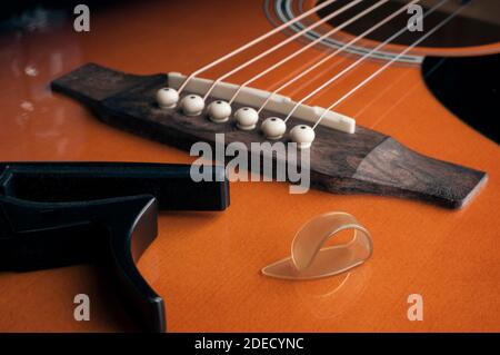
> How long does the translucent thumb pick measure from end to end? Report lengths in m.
Physically, the translucent thumb pick is about 0.037 metres in length.
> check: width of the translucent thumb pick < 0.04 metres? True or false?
True.
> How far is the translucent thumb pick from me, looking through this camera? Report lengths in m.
Relative to the camera, the translucent thumb pick sits at a depth of 0.354 metres.
